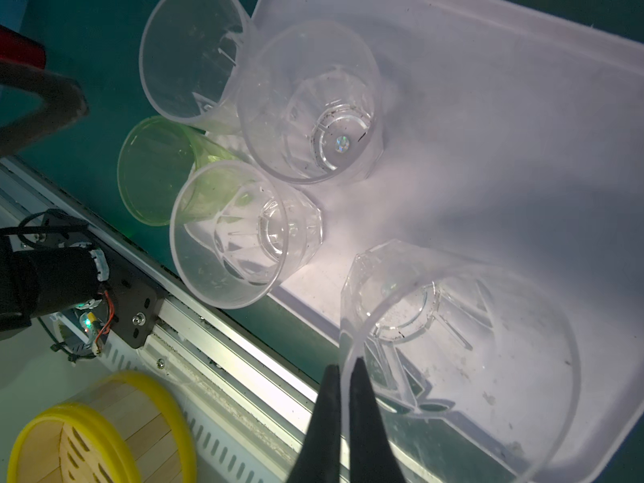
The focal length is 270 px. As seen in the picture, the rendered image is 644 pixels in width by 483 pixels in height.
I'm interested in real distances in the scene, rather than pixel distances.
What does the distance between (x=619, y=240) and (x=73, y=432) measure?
0.523m

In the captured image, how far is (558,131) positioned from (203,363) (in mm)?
365

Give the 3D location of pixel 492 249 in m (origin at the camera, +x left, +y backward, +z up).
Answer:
(-0.126, -0.195, -0.005)

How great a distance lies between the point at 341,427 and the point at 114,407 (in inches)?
12.18

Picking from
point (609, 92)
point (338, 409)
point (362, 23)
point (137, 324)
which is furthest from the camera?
point (137, 324)

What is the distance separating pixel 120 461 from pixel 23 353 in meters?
0.278

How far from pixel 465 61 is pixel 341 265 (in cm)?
17.7

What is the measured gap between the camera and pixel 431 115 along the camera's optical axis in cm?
20.1

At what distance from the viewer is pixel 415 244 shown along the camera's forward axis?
0.213 m

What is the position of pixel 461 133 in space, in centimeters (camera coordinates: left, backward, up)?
(-10.6, -19.5, 7.6)

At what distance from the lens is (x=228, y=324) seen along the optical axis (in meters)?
0.288

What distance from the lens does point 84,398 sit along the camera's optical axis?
0.939ft

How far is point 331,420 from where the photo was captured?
0.210 ft

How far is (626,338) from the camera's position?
173mm

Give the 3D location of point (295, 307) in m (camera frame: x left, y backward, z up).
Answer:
(0.022, -0.247, -0.054)

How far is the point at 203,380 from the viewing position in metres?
0.297

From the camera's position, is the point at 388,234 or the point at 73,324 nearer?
the point at 388,234

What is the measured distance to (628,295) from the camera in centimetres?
17.0

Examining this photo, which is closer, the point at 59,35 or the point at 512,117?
the point at 512,117

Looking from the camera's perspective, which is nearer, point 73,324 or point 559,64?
point 559,64

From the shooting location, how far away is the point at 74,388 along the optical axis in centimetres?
37.0

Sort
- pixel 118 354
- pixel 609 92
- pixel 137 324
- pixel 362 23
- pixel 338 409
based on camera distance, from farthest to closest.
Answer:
1. pixel 118 354
2. pixel 137 324
3. pixel 362 23
4. pixel 609 92
5. pixel 338 409

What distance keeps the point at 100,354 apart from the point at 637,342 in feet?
1.624
